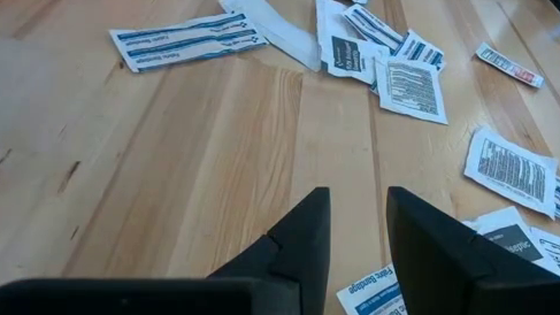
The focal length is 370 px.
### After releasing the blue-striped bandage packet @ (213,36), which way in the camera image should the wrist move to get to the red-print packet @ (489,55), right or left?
right

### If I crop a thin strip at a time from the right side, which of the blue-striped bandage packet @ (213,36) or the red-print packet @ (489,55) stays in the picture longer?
the blue-striped bandage packet

